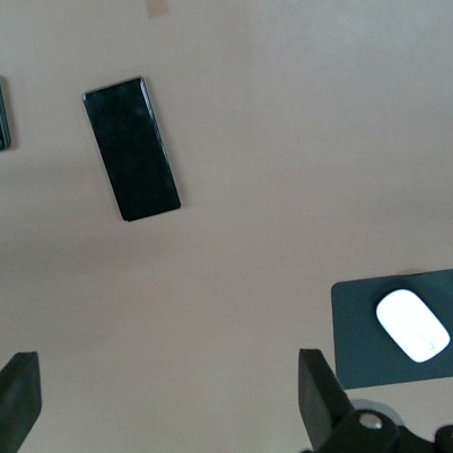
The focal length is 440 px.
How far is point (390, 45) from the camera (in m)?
0.481
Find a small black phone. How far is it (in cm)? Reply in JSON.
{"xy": [119, 109], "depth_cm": 49.1}
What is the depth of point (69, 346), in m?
0.572
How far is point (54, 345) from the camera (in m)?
0.571
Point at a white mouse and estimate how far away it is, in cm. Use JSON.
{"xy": [404, 315], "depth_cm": 54.8}
